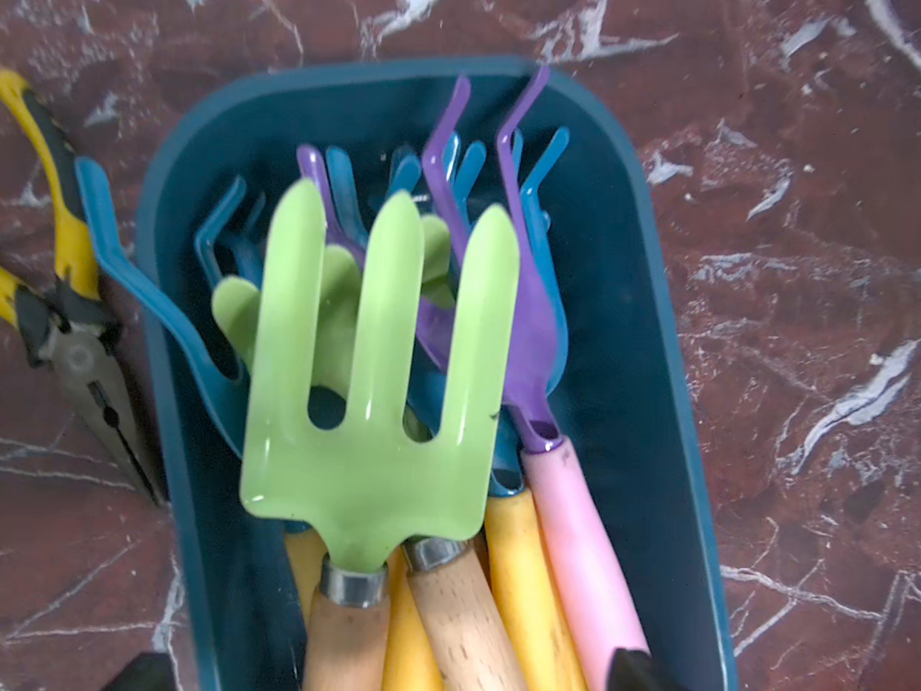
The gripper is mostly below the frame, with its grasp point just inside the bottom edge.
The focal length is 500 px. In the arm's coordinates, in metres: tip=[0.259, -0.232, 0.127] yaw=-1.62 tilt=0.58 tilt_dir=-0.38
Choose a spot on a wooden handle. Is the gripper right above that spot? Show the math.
Wooden handle: pixel (487, 690)
Where the gripper would land: (355, 594)
Gap right in the image ≈ 0.039 m
Gap up in the image ≈ -0.028 m
Image right, in the arm's axes = (cos(yaw), sin(yaw)) = (cos(-1.62), sin(-1.62)) = (-0.049, -0.999)
Image up, in the arm's axes = (-sin(yaw), cos(yaw)) = (0.999, -0.049)
Move = gap right × image right + gap up × image up = 0.039 × (-0.049, -0.999) + (-0.028) × (0.999, -0.049) = (-0.030, -0.038) m
New position = tip + move = (0.259, -0.232) + (-0.030, -0.038) = (0.229, -0.270) m
Length of the move = √((-0.030)² + (-0.038)²) = 0.048 m
Lined up (within 0.02 m)? 0.048 ≥ 0.02, so no
